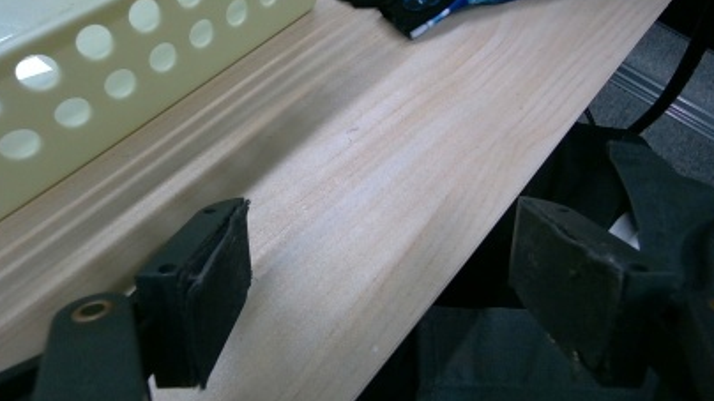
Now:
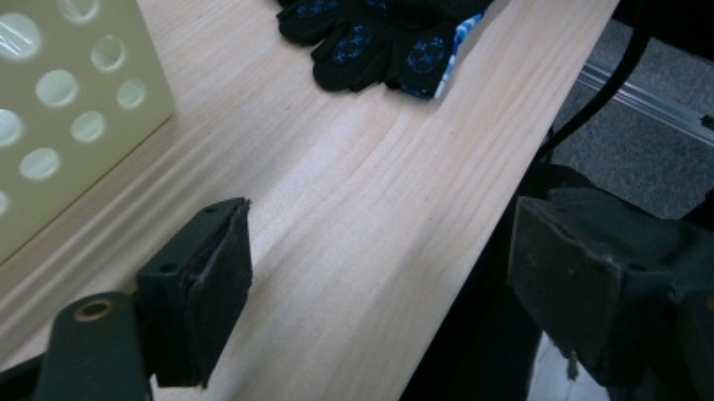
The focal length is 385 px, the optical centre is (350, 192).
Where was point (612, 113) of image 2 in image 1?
[661, 127]
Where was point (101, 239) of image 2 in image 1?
[262, 87]
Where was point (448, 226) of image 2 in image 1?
[538, 113]
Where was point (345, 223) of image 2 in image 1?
[454, 100]
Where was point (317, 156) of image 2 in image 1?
[430, 51]
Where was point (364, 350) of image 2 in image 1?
[469, 188]
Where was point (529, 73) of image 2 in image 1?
[613, 10]
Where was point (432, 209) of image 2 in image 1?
[525, 99]
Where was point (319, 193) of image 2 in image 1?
[432, 77]
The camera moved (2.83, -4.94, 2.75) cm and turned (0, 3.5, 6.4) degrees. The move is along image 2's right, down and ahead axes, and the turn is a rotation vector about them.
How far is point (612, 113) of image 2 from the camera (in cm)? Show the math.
In image 1: (661, 127)
Lens distortion: small
With the camera's turn undone = (661, 127) rotated by (0, -3.5, -6.4) degrees = (615, 98)
Shift in y = 98 - 113 = -15 px
Pixels from centre = 98 - 192 = -94 px
Depth = (focal length * move down - pixels from centre * move ahead) / shift = (385 * (-4.94) - (-94) * 2.75) / (-15) = (-1901.9 - (-258.5)) / (-15) = -1643.4 / (-15) = 109.6 cm
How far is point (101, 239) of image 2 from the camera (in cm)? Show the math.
In image 1: (262, 87)
Lens distortion: small
With the camera's turn undone = (262, 87) rotated by (0, -3.5, -6.4) degrees = (225, 97)
Shift in y = 97 - 239 = -142 px
Pixels from centre = 97 - 192 = -95 px
Depth = (focal length * move down - pixels from centre * move ahead) / shift = (385 * (-4.94) - (-95) * 2.75) / (-142) = (-1901.9 - (-261.25)) / (-142) = -1640.65 / (-142) = 11.6 cm
